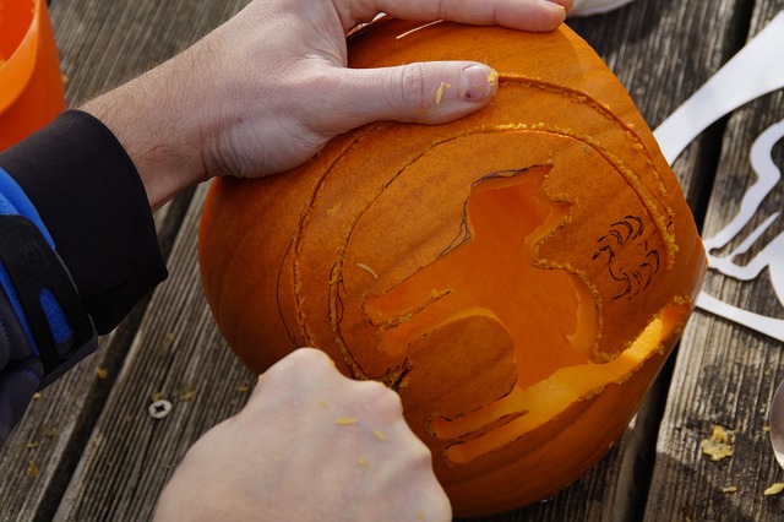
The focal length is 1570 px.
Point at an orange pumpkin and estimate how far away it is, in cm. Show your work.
Location: (475, 264)
Endpoints: (203, 223), (696, 293)
Size in the image = √((696 − 203)² + (293 − 223)²) = 498 px
Actual size ≈ 22.0 cm
Depth = focal length × actual size ÷ size in the image = 1570 × 22.0 ÷ 498 = 69.4 cm
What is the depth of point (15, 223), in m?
0.677
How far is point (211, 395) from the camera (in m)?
0.841
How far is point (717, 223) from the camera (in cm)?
86.8
